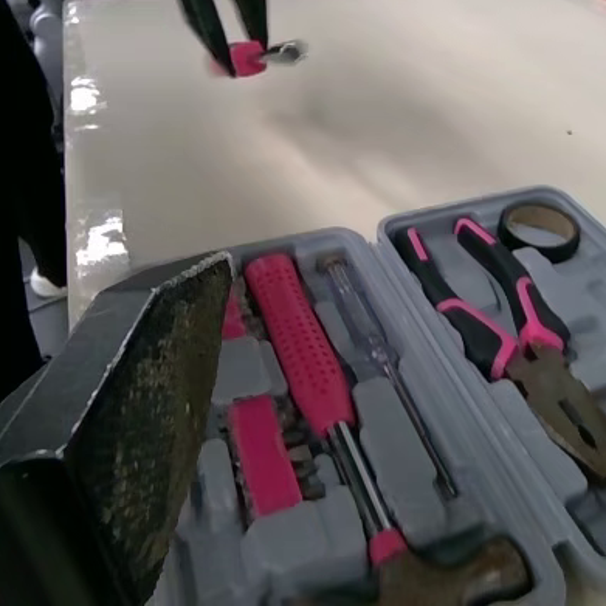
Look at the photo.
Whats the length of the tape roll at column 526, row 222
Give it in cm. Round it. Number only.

4

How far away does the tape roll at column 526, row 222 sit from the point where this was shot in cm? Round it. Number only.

33

